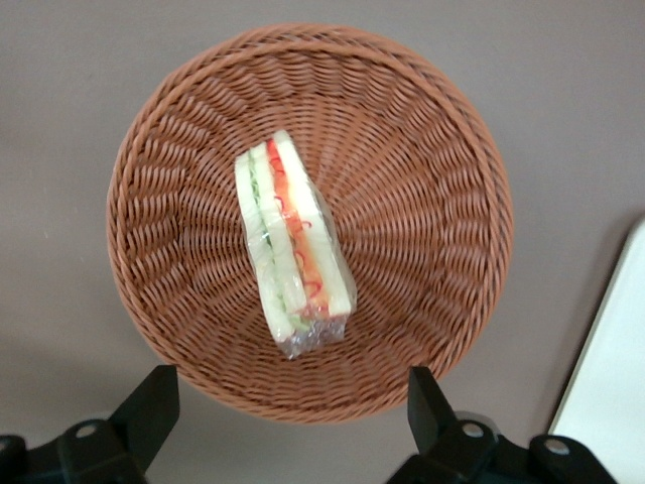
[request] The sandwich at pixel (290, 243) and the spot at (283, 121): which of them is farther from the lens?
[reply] The spot at (283, 121)
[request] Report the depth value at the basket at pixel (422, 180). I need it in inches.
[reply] 12.2 in
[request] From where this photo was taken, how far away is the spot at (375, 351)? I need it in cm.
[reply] 33.4 cm
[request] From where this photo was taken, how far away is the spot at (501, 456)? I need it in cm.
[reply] 9.9 cm
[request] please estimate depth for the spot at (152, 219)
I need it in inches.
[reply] 11.8 in
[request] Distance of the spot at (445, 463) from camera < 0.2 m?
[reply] Yes
